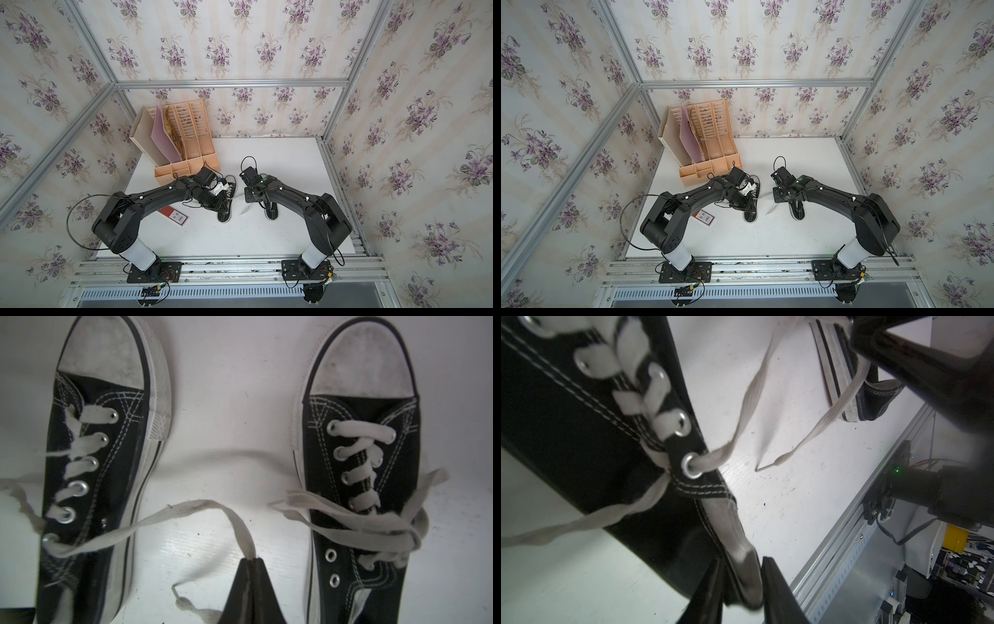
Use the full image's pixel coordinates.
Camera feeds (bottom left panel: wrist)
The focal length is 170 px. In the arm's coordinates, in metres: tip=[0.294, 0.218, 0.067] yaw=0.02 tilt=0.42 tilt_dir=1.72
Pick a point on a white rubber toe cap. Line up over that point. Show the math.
White rubber toe cap: pixel (105, 355)
Going straight down, the gripper lands at: (252, 525)
Offset right in the image ≈ -0.097 m
Offset up in the image ≈ 0.119 m
Image right, in the arm's axes = (cos(yaw), sin(yaw)) = (cos(0.02), sin(0.02)) = (1.000, 0.020)
Image up, in the arm's axes = (-sin(yaw), cos(yaw)) = (-0.020, 1.000)
Move = offset right × image right + offset up × image up = -0.097 × (1.000, 0.020) + 0.119 × (-0.020, 1.000) = (-0.099, 0.117) m
Target = tip + move = (0.294, 0.218) + (-0.099, 0.117) = (0.195, 0.335) m
Length of the move = √((-0.099)² + 0.117²) = 0.153 m
Lined up before the move (within 0.02 m)? 0.153 ≥ 0.02, so no
